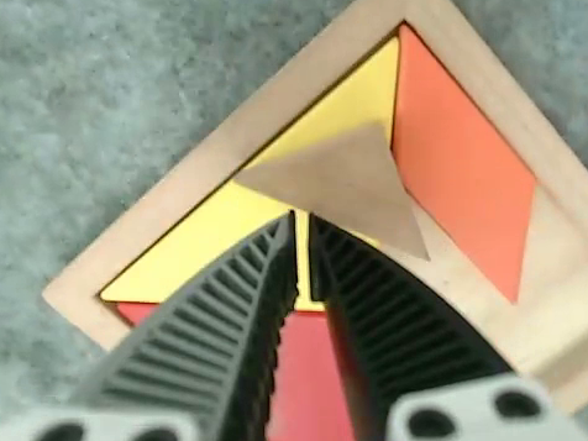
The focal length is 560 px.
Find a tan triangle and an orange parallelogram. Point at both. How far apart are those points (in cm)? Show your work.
Tan triangle: at (346, 184), depth ≈ 12.6 cm
Orange parallelogram: at (462, 173), depth ≈ 12.7 cm
Offset in the image plane ≈ 2.6 cm
Depth offset = 12.7 − 12.6 = 0.1 cm
Straight-line distance = √(offset in the image plane² + depth offset²) = √(2.6² + 0.1²) = 2.6 cm
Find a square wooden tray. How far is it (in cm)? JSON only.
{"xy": [248, 127], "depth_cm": 12.3}
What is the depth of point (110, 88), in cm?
12.8
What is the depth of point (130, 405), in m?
0.076
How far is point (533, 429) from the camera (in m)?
0.069
